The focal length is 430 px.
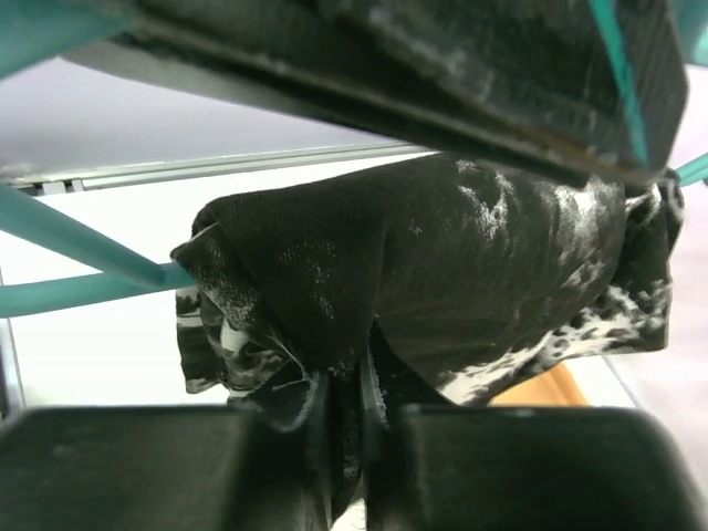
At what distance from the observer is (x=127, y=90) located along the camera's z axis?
19.47 inches

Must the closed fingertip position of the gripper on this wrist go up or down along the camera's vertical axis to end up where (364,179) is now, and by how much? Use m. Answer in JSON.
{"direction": "up", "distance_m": 0.046}

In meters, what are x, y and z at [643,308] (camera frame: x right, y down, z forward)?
(0.143, 0.020, 0.209)

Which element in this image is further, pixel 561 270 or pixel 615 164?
pixel 561 270

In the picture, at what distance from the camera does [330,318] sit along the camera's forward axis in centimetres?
10.3

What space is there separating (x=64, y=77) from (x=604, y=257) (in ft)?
1.737

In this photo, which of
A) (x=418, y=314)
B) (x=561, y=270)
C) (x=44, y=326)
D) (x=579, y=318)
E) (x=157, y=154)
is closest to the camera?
(x=418, y=314)

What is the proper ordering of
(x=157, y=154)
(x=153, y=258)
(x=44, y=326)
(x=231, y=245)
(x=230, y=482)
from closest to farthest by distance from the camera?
(x=230, y=482)
(x=231, y=245)
(x=44, y=326)
(x=153, y=258)
(x=157, y=154)

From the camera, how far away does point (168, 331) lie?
1.482 ft

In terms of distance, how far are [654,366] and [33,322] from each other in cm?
79.4

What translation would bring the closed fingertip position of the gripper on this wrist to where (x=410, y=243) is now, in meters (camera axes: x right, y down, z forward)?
(0.019, -0.027, -0.026)

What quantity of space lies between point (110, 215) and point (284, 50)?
1.740 feet

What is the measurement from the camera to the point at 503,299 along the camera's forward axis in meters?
0.155

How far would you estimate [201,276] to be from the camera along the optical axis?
10.7 centimetres

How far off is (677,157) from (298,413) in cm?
67.2

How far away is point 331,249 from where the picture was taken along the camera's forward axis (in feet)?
0.350

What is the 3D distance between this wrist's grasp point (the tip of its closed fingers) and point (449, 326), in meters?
0.036

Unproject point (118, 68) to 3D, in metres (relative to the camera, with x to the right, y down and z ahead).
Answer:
(-0.034, -0.029, 0.062)

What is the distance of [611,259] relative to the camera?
183mm

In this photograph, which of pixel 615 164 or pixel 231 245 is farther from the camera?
pixel 231 245

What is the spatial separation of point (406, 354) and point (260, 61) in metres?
0.119

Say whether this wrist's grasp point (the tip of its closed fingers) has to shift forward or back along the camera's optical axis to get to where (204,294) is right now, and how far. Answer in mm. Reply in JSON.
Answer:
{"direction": "back", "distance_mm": 35}

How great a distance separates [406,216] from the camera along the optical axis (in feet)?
0.402

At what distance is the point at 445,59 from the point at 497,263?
113 mm

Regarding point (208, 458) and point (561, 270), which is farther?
point (561, 270)

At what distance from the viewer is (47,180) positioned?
1.620 feet

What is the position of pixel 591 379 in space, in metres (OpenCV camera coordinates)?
(0.354, 0.168, 0.634)
